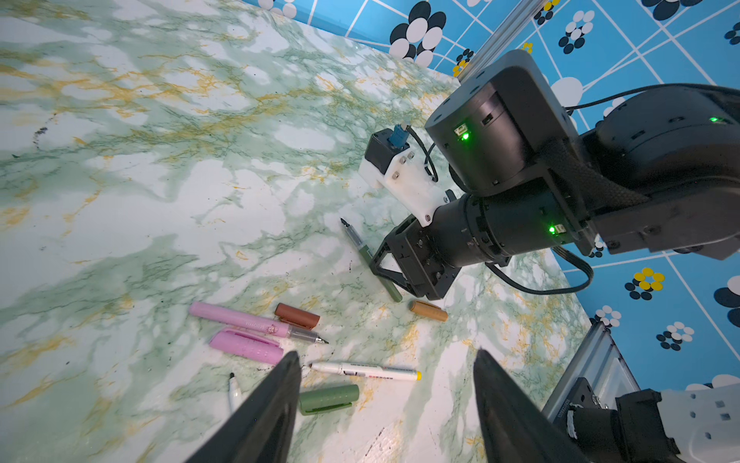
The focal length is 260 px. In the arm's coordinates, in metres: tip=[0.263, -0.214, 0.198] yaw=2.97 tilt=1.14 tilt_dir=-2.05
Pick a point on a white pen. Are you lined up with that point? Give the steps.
White pen: pixel (327, 367)
Spot straight below the gripper: (266, 385)
Gap right in the picture ≈ 0.050 m
Gap up in the picture ≈ 0.014 m
Picture right, in the arm's axes = (cos(yaw), sin(yaw)) = (cos(2.97), sin(2.97)) = (-0.985, 0.171)
Picture up, in the arm's axes = (-sin(yaw), cos(yaw)) = (-0.171, -0.985)
Move = gap right × picture right + gap up × picture up = 0.050 × (-0.985, 0.171) + 0.014 × (-0.171, -0.985) = (-0.052, -0.005) m
Target = tip + move = (0.263, -0.214) + (-0.052, -0.005) = (0.211, -0.219) m
Length of the move = √((-0.052)² + (-0.005)²) = 0.052 m
Lined up (within 0.02 m)? 0.052 ≥ 0.02, so no
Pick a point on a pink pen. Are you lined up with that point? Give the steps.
Pink pen: pixel (219, 314)
Spot straight below the gripper: (266, 385)
Gap right in the picture ≈ -0.051 m
Gap up in the picture ≈ 0.047 m
Picture right, in the arm's axes = (cos(yaw), sin(yaw)) = (cos(2.97), sin(2.97)) = (-0.985, 0.171)
Picture up, in the arm's axes = (-sin(yaw), cos(yaw)) = (-0.171, -0.985)
Move = gap right × picture right + gap up × picture up = -0.051 × (-0.985, 0.171) + 0.047 × (-0.171, -0.985) = (0.042, -0.055) m
Target = tip + move = (0.263, -0.214) + (0.042, -0.055) = (0.305, -0.269) m
Length of the move = √(0.042² + (-0.055)²) = 0.069 m
Lined up (within 0.02 m)? 0.069 ≥ 0.02, so no
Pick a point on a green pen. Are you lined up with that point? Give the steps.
Green pen: pixel (363, 249)
Spot straight below the gripper: (266, 385)
Gap right in the picture ≈ 0.082 m
Gap up in the picture ≈ 0.136 m
Picture right, in the arm's axes = (cos(yaw), sin(yaw)) = (cos(2.97), sin(2.97)) = (-0.985, 0.171)
Picture up, in the arm's axes = (-sin(yaw), cos(yaw)) = (-0.171, -0.985)
Move = gap right × picture right + gap up × picture up = 0.082 × (-0.985, 0.171) + 0.136 × (-0.171, -0.985) = (-0.104, -0.120) m
Target = tip + move = (0.263, -0.214) + (-0.104, -0.120) = (0.159, -0.334) m
Length of the move = √((-0.104)² + (-0.120)²) = 0.159 m
Lined up (within 0.02 m)? 0.159 ≥ 0.02, so no
